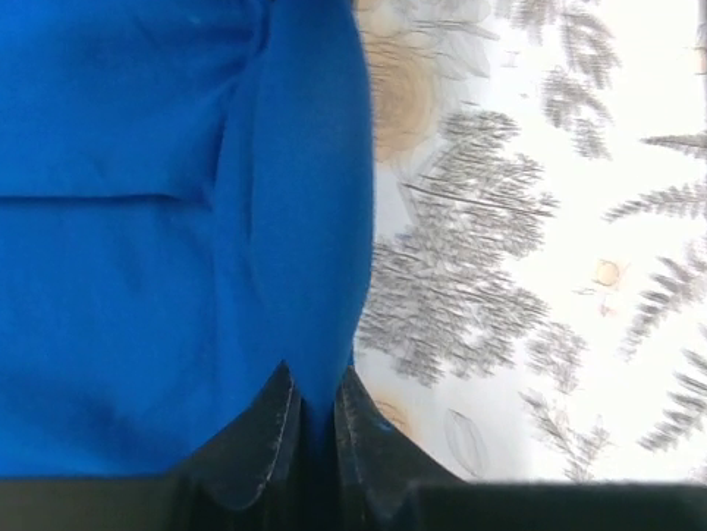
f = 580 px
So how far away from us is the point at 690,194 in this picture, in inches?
The depth is 7.3 in.

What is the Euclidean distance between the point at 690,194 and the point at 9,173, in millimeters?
approx 209 mm

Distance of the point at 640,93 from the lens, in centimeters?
Its depth is about 18.6 cm.

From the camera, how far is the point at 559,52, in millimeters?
About 185 mm.

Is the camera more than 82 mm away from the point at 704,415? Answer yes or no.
Yes.

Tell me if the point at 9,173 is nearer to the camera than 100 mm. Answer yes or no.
No.

